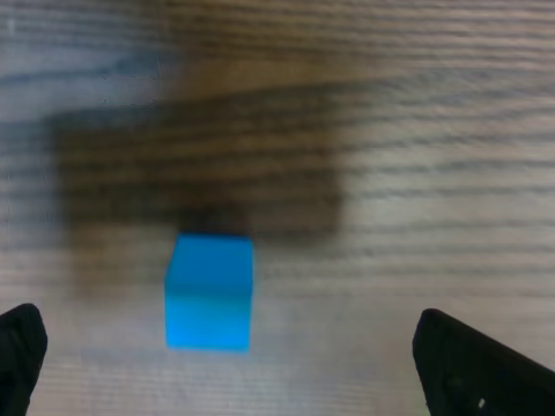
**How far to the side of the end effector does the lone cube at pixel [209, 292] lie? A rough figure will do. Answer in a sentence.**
The left/right displacement of the lone cube at pixel [209, 292] relative to the tool tip is 5 millimeters left.

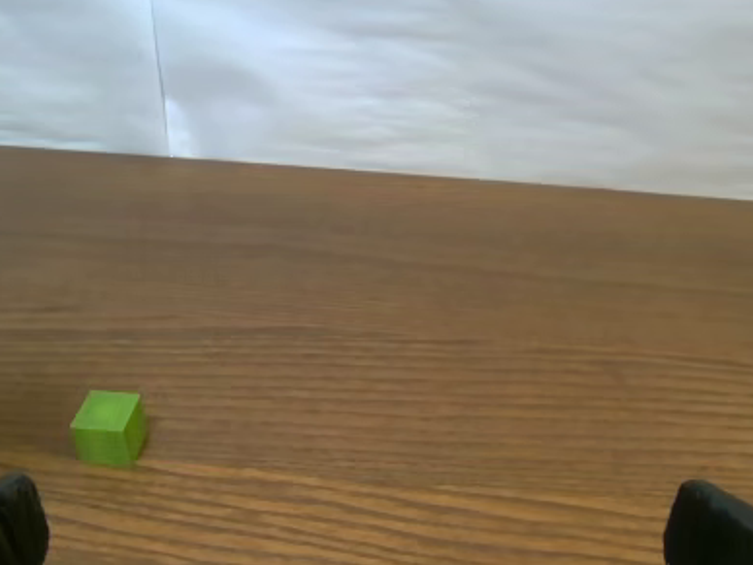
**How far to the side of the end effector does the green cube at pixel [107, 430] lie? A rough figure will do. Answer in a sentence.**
The left/right displacement of the green cube at pixel [107, 430] relative to the tool tip is 123 millimeters left.

